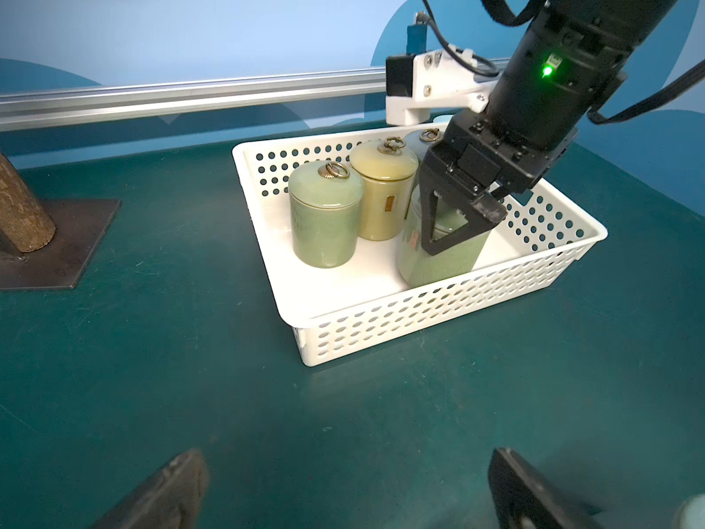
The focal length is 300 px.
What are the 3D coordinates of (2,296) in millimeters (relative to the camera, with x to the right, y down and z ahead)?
(-339, 29, 280)

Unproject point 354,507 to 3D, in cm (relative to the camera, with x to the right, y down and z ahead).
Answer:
(0.1, 16.3, 20.1)

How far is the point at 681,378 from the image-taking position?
0.968ft

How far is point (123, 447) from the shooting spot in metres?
0.21

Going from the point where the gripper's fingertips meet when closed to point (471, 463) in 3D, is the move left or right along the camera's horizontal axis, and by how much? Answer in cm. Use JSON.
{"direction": "right", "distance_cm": 9.5}

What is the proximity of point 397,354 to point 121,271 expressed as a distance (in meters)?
0.30

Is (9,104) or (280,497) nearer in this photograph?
(280,497)

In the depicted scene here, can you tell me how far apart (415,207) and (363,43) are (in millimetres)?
412

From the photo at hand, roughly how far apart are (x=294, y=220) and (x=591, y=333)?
34.1 centimetres

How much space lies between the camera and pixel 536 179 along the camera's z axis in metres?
0.19

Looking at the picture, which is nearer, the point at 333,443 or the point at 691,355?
the point at 333,443

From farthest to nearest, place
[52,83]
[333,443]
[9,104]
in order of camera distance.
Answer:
[52,83] > [9,104] > [333,443]

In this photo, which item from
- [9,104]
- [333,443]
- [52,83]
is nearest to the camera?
[333,443]

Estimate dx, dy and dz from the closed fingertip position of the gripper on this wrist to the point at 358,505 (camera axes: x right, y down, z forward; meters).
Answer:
(0.005, 0.105, 0.110)

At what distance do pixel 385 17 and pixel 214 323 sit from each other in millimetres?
545

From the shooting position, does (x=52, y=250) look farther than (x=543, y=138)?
Yes

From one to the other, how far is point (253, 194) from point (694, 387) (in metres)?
0.47

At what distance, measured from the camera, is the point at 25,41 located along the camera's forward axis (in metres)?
0.37

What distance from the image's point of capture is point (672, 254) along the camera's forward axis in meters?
0.42

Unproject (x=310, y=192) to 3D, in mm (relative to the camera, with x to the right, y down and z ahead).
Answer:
(-41, -63, 291)

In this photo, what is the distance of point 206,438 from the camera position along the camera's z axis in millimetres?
219

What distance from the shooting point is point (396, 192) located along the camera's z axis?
1.093ft

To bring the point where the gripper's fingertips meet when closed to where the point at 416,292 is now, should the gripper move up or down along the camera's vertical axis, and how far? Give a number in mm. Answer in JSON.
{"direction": "up", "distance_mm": 35}

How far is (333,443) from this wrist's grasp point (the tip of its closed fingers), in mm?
155

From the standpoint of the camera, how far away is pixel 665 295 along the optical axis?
1.210 feet

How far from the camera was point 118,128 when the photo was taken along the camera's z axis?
1.472 feet

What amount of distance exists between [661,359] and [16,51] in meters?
0.81
